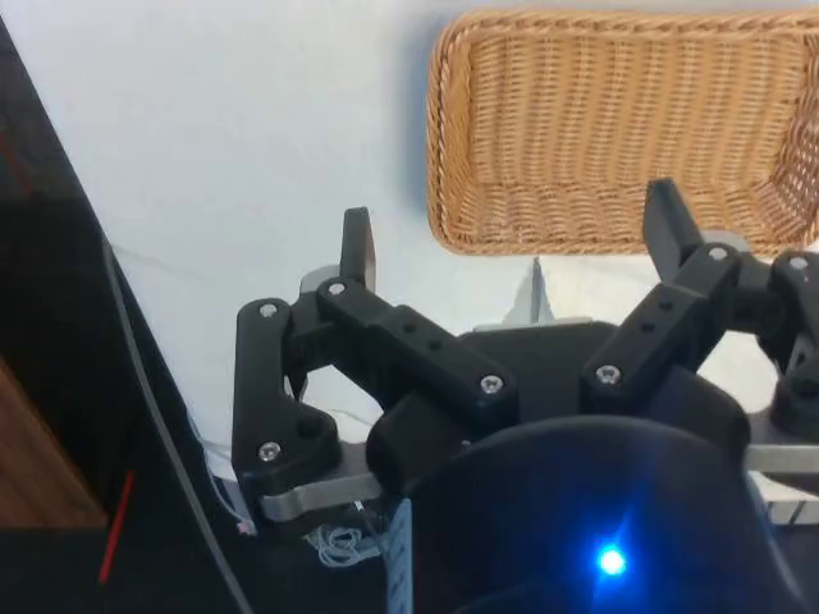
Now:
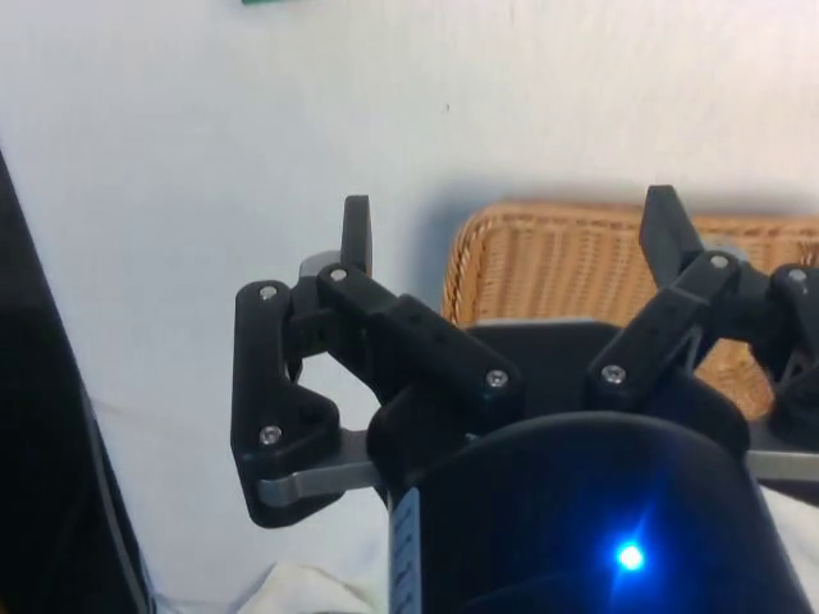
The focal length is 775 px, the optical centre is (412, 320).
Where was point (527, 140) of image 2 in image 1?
out of view
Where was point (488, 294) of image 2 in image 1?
[481, 121]
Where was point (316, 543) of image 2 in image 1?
[343, 388]
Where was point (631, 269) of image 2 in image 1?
[629, 83]
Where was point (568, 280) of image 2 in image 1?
[564, 100]
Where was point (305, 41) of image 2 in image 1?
out of view
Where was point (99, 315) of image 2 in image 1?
[107, 162]
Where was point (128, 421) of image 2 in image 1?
[151, 270]
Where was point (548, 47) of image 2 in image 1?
out of view
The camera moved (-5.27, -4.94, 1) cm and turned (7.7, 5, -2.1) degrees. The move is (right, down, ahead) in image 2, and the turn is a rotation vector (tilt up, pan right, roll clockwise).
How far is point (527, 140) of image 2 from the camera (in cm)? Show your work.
Match in image 1: out of view, so can't triangulate
Estimated depth ≈ 52.0 cm
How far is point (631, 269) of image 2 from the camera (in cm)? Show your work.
Match in image 1: (629, 83)
Lens distortion: small
Corrected for the turn = (629, 83) rotated by (-7.7, -5, 2.1) degrees = (558, 203)
Parallax in x = 558 − 631 = -73 px
Pixels from centre = 558 − 412 = 146 px
Depth = (focal length × move right − pixels from centre × move ahead) / parallax = (775 × (-5.27) − 146 × 1) / (-73) = (-4084.25 − 146) / (-73) = -4230.25 / (-73) = 57.9 cm
